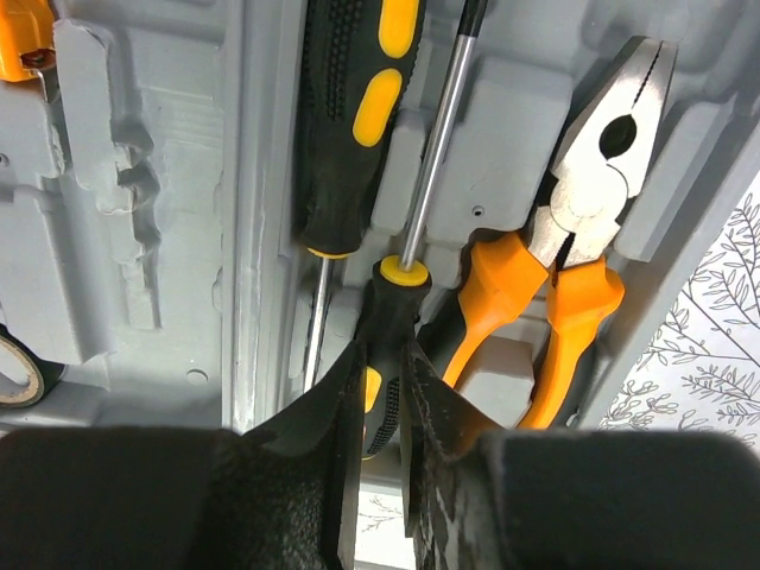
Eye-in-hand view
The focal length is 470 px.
Someone meant to say 'the left one' of the pliers located at column 600, row 163 and the screwdriver located at column 360, row 44, as the camera sees them, but said 'the right one' by mistake. Which did they intend, the pliers located at column 600, row 163 or the screwdriver located at column 360, row 44?
Options: the pliers | the screwdriver
Answer: the screwdriver
If the pliers located at column 600, row 163 drifted to the left in the image, would it gain clearance from the screwdriver located at column 360, row 44?
Options: yes | no
Answer: no
